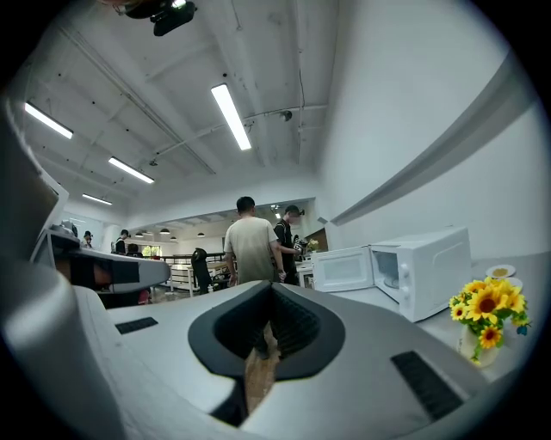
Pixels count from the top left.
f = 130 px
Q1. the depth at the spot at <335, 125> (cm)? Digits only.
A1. 164.6

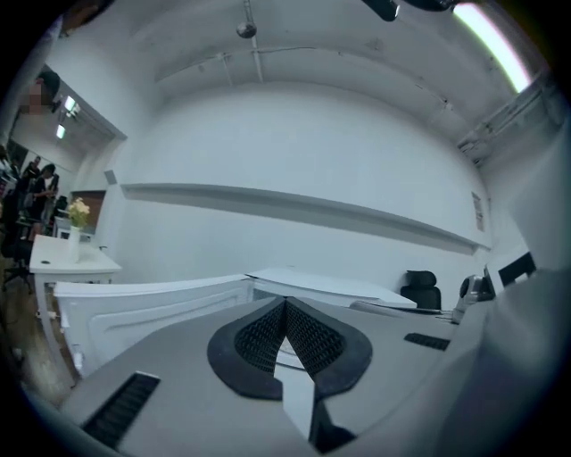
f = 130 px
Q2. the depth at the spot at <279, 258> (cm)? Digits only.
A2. 102.6

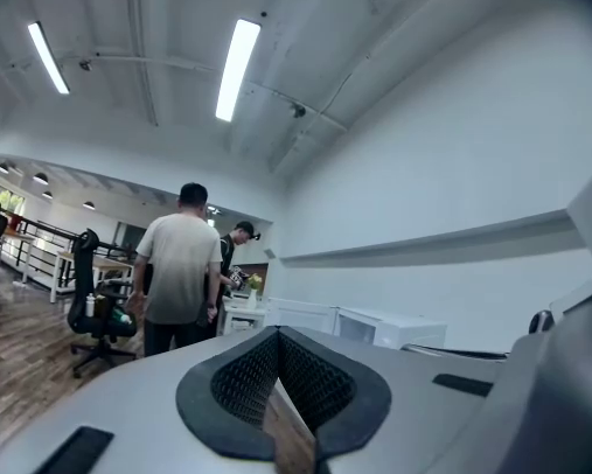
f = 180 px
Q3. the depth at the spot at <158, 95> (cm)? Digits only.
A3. 192.4

